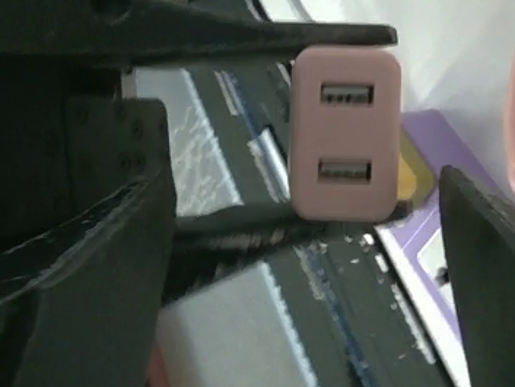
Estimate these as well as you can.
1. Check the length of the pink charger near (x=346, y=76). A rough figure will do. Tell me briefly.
About 4 cm, I think.
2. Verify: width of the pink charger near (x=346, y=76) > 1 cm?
Yep
